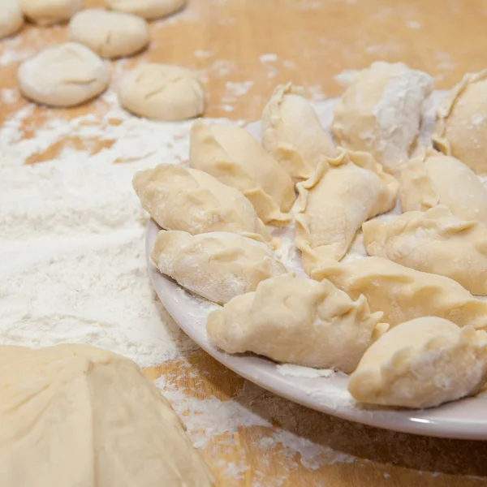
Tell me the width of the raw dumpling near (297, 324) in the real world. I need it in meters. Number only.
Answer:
0.036
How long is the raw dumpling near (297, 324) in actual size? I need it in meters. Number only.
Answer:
0.077
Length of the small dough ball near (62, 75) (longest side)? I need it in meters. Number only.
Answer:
0.061
